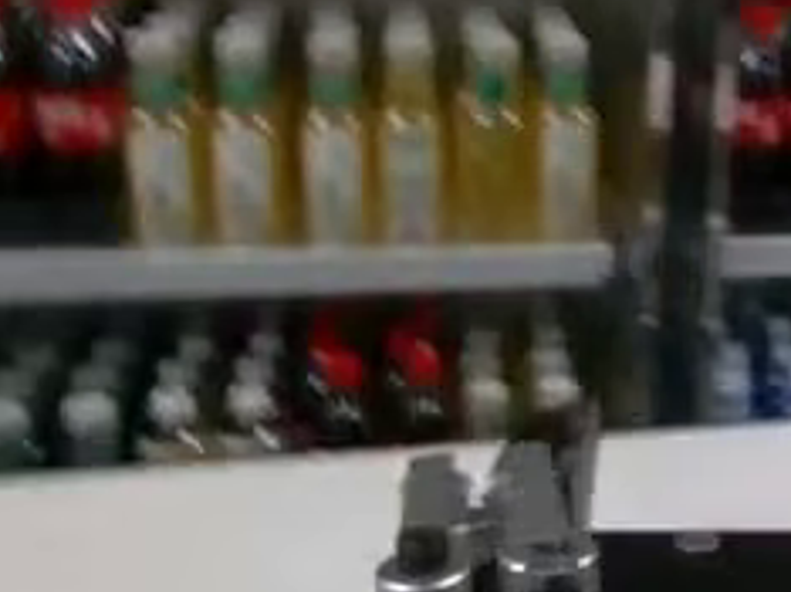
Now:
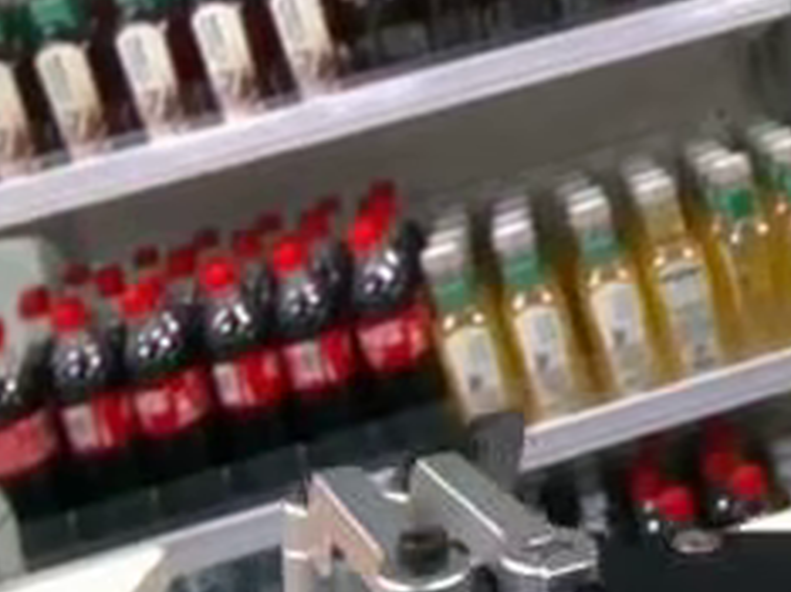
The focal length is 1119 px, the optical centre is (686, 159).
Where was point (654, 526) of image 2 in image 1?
[319, 384]
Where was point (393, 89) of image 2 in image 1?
out of view
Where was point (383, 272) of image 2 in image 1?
[83, 42]
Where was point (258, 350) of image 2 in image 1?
out of view
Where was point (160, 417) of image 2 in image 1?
out of view
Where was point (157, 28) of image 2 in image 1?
out of view
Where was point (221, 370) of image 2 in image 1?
out of view
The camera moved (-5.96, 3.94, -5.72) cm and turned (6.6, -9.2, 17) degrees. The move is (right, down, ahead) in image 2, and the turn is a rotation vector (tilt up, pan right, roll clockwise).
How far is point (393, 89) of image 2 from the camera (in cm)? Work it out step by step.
Match in image 1: out of view, so can't triangulate
Estimated depth ≈ 105.2 cm
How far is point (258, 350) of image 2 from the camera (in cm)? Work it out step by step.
Match in image 1: out of view, so can't triangulate
Estimated depth ≈ 105.3 cm
